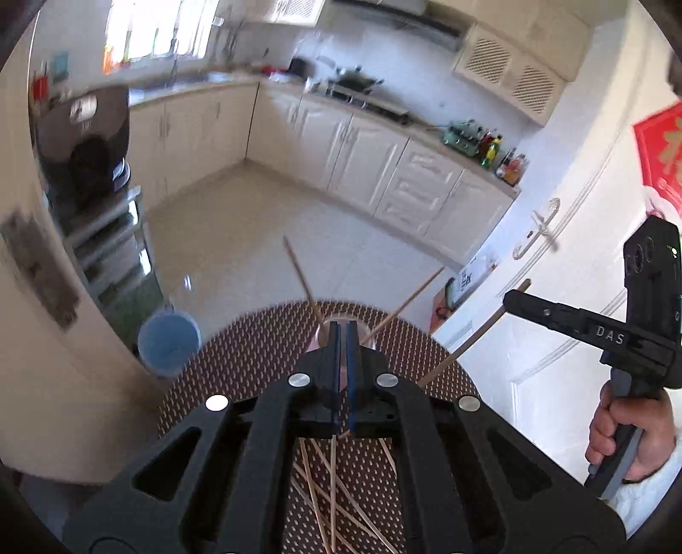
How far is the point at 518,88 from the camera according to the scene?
3.946ft

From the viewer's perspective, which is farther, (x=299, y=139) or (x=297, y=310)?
(x=299, y=139)

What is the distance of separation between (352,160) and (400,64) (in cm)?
95.9

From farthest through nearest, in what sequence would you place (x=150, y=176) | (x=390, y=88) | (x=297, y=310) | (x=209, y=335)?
(x=390, y=88) > (x=150, y=176) > (x=209, y=335) > (x=297, y=310)

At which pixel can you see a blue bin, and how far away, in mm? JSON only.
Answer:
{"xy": [168, 341], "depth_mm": 807}

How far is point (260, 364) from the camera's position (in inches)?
14.52

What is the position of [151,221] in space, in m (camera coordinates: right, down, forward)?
(-1.214, -0.253, 1.326)

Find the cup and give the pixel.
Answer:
(317, 337)

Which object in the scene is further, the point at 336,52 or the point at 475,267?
the point at 336,52

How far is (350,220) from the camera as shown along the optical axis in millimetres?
1951

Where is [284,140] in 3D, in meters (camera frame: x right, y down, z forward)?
(-0.451, -0.938, 1.852)

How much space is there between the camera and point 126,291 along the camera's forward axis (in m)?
0.68

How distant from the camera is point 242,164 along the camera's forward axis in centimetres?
205.3

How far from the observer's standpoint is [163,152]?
46.88 inches

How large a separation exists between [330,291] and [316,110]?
1245 millimetres

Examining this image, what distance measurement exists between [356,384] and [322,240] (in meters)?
1.64

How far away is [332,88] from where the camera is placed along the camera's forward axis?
5.368 feet

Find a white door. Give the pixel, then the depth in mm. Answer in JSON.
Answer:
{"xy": [553, 276], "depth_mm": 528}

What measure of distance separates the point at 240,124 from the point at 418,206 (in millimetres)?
1490

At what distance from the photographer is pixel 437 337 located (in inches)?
42.24
